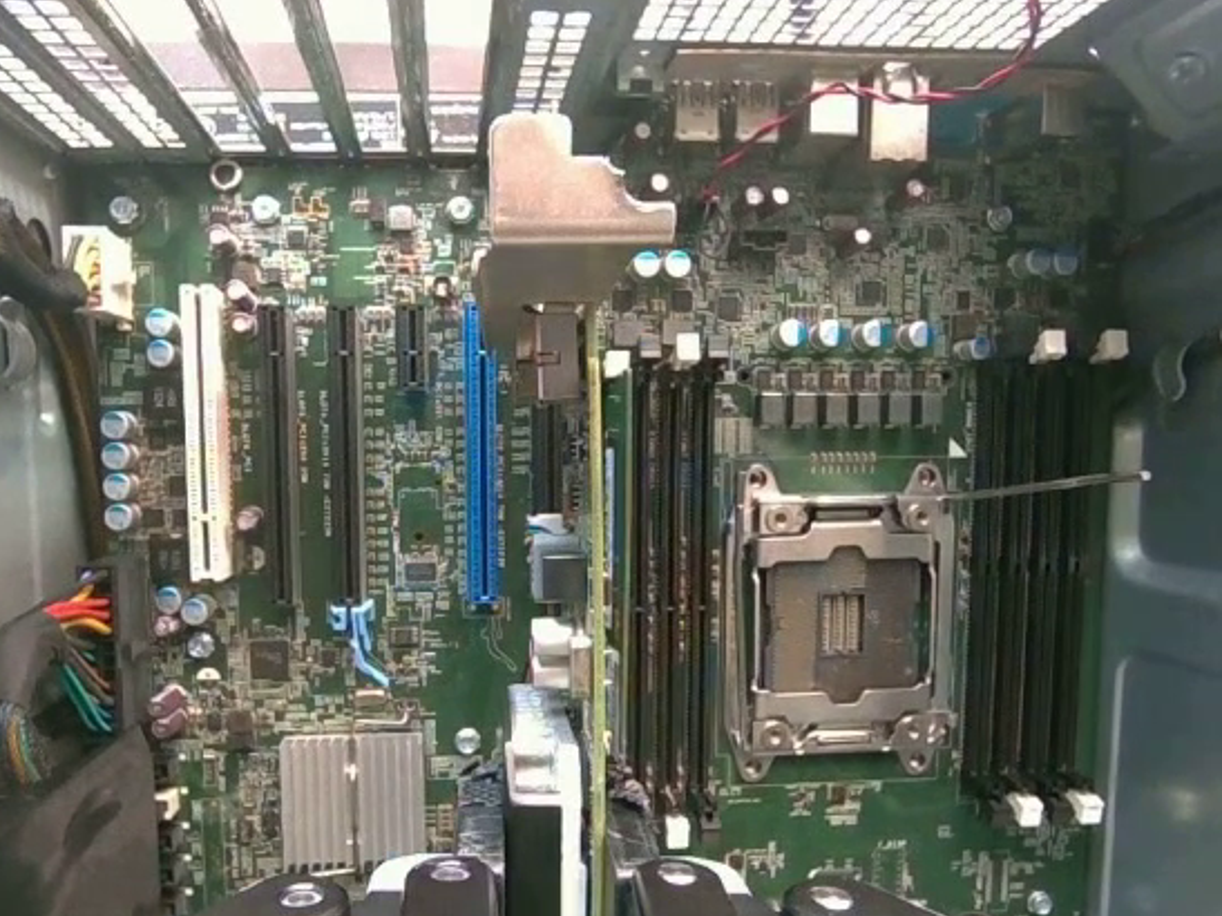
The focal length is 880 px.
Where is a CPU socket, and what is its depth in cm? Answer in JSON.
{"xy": [836, 586], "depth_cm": 28.2}
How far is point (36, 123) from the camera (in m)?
0.228
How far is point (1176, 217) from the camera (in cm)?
25.7
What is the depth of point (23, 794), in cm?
19.5
